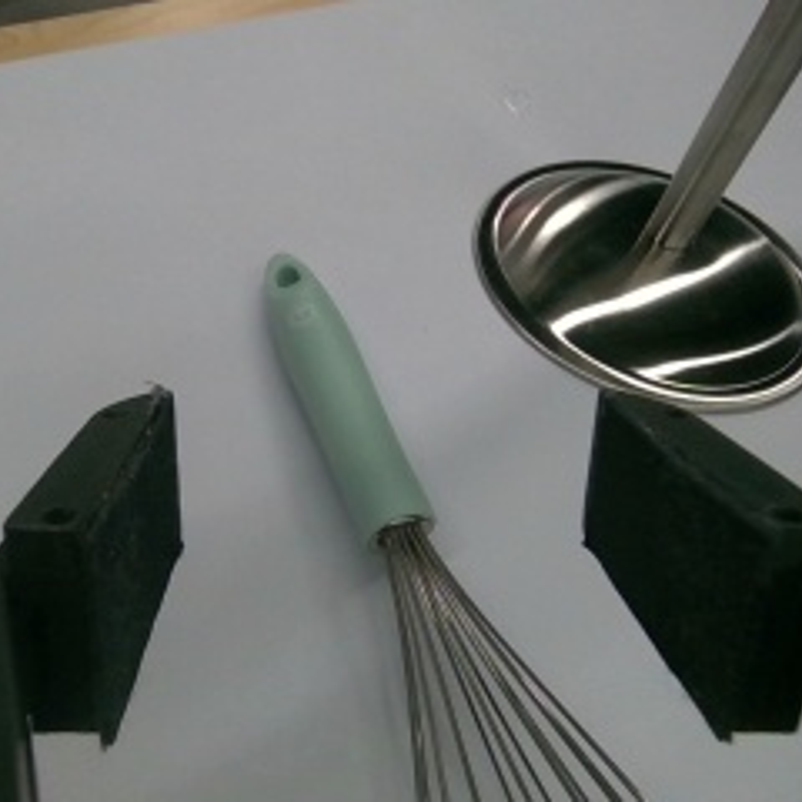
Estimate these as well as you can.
check: width of the mint-green handle < 6 centimetres?
yes

